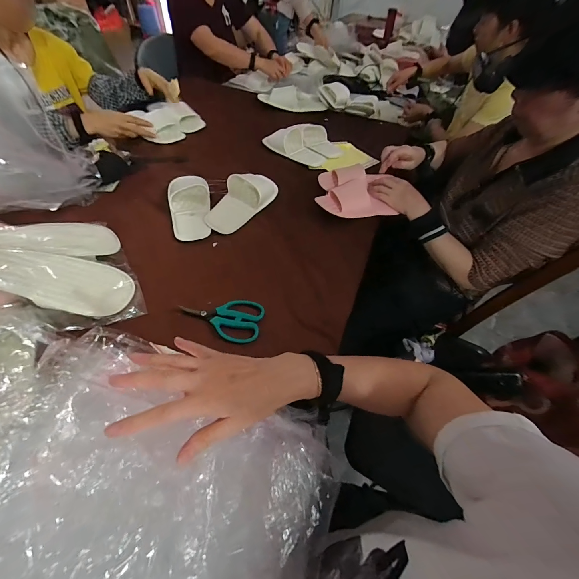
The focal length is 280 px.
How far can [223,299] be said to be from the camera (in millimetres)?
527

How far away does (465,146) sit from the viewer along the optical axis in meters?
0.82

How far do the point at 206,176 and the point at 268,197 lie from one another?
0.21m

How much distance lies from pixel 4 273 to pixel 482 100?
59.90 inches

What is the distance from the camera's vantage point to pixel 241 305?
0.51 metres

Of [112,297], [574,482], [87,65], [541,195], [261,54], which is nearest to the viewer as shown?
[574,482]

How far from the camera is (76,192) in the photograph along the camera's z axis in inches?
22.96

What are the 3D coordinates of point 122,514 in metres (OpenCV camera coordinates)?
(-0.161, 0.217, 0.275)

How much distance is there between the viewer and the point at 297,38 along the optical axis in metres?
1.94

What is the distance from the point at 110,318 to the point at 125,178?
45.3 centimetres

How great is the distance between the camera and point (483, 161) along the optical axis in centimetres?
75.1

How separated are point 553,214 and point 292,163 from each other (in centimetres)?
62.2

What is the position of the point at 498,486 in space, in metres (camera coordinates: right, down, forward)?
(0.174, 0.165, 0.238)

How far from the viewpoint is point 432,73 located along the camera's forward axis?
1.37m

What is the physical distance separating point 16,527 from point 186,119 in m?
1.01

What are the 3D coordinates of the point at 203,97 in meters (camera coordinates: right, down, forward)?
(-0.336, -0.748, 1.105)

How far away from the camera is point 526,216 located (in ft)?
1.95

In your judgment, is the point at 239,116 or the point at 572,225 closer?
the point at 572,225

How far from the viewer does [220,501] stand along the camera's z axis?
0.30 metres

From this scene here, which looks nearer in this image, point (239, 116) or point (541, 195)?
point (541, 195)

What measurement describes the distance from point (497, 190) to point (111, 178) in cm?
97.5

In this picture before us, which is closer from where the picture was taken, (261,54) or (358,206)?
(358,206)

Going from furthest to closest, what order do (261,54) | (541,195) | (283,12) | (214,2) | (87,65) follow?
(283,12) > (261,54) > (214,2) > (87,65) > (541,195)
